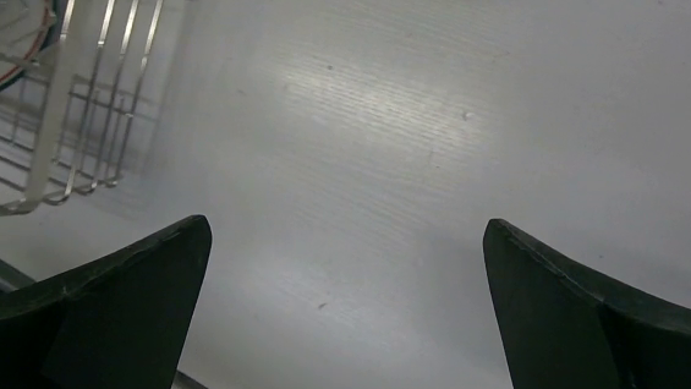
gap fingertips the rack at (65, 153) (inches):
15.1
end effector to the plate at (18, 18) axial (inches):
11.1
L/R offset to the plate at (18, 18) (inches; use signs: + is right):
-11.2
